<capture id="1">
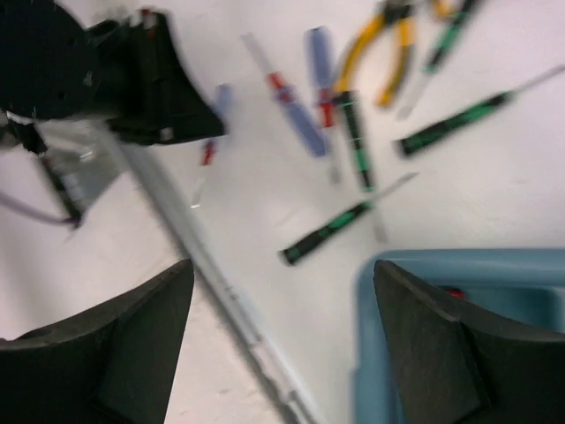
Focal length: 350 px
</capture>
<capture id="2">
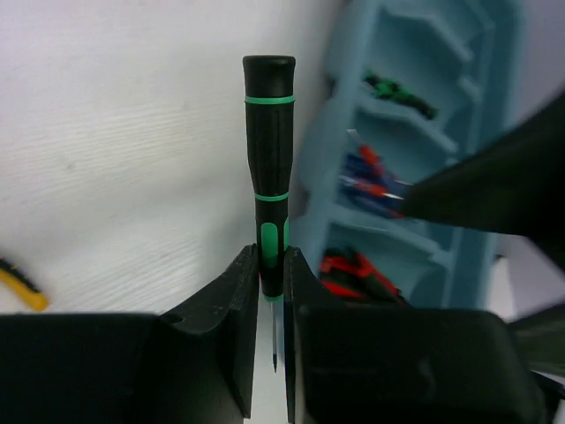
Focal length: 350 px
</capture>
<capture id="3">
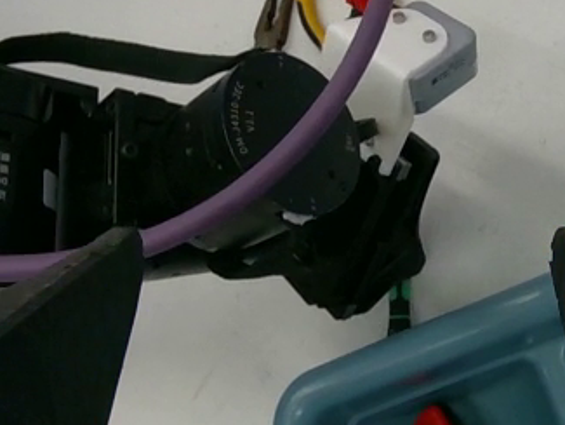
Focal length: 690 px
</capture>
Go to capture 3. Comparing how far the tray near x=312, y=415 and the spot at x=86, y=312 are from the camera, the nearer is the spot at x=86, y=312.
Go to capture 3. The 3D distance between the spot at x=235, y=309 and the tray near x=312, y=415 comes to 5.8 in.
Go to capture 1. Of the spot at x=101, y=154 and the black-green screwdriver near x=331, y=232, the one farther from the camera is the spot at x=101, y=154.
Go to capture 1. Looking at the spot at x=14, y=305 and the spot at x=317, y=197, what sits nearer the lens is the spot at x=317, y=197.
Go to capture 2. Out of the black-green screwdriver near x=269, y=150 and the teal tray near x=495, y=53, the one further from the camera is the teal tray.
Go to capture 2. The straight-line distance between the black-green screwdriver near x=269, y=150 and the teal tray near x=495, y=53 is 20.8 in.
